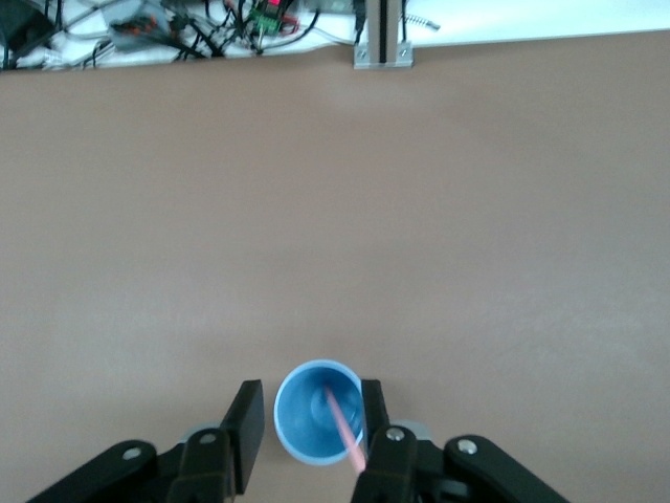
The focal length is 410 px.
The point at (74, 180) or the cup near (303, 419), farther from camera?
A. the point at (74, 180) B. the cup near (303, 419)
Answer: A.
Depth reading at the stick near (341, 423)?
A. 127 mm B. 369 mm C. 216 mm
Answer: B.
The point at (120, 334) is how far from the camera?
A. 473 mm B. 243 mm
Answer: A.
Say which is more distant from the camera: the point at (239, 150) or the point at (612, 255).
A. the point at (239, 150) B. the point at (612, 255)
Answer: A.
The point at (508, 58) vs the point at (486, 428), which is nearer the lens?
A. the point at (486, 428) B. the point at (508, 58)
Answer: A.
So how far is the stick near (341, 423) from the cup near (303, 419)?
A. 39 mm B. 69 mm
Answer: A.
